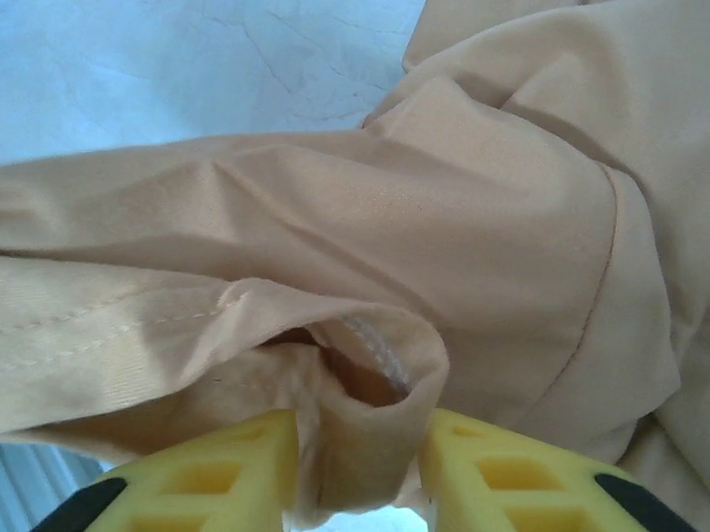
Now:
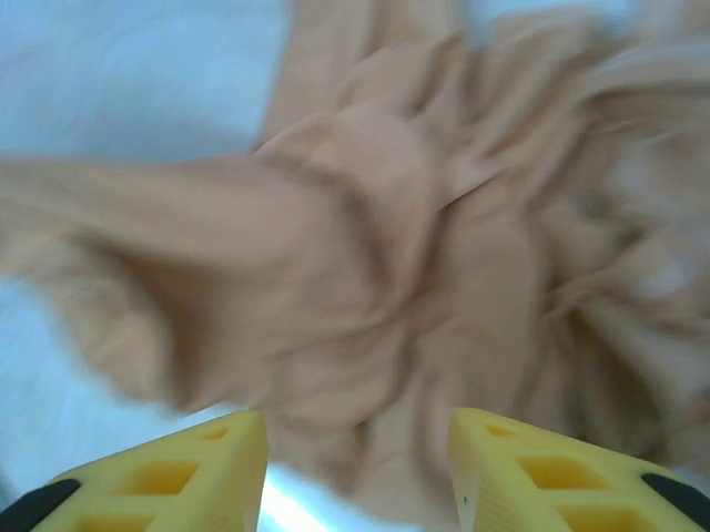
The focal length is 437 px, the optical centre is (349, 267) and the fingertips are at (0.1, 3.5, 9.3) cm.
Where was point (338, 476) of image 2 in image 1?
out of view
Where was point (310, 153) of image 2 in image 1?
[532, 77]
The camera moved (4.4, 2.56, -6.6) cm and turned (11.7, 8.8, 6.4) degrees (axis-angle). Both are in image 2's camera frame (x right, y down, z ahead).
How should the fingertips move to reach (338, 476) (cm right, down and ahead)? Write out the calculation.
Match in image 1: out of view, so can't triangulate
Depth ~ 18.9 cm
Right of the camera = (x - centre x) * depth / focal length = (338 - 349) * 18.9 / 437 = -0.5 cm
Down from the camera = (y - centre y) * depth / focal length = (476 - 267) * 18.9 / 437 = 9.0 cm
Offset = (right, down, depth) - fingertips = (-0.5, 9.0, 18.9) - (0.1, 3.5, 9.3) = (-0.6, 5.5, 9.6) cm
Between the fingers? no
